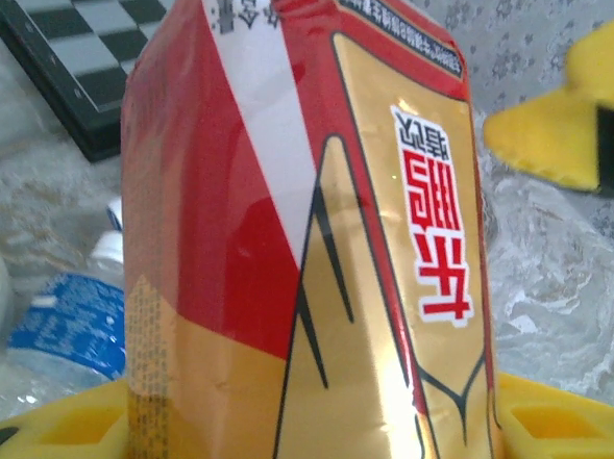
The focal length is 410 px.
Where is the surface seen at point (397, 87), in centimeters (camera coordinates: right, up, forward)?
(1.3, 2.0, 5.7)

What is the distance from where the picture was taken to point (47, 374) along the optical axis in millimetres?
213

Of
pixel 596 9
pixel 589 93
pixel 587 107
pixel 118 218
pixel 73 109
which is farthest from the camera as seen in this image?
pixel 596 9

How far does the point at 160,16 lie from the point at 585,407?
45.6 centimetres

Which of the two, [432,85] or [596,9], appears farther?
[596,9]

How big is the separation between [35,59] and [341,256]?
0.384 m

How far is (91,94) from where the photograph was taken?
1.086 ft

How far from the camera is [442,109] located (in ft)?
0.206

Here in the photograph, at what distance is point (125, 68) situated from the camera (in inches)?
14.00

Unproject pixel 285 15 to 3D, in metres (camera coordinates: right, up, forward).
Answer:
(-0.003, 0.026, 0.050)

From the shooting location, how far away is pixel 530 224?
0.505m

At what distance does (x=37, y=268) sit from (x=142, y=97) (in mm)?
282

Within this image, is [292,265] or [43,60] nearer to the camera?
[292,265]

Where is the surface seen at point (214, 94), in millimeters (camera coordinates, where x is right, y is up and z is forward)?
(-12, 17, 51)

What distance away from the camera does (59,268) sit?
0.297 meters

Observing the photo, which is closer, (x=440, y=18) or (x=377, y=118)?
(x=377, y=118)

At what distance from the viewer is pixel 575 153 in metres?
0.203

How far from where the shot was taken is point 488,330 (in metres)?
0.062

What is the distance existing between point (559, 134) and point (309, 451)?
216mm

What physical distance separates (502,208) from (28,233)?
0.491 metres

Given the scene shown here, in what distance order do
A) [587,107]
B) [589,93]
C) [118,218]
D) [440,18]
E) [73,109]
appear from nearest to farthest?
[589,93] → [587,107] → [118,218] → [73,109] → [440,18]

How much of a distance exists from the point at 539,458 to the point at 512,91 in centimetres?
70.2

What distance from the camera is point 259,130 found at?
0.049 metres
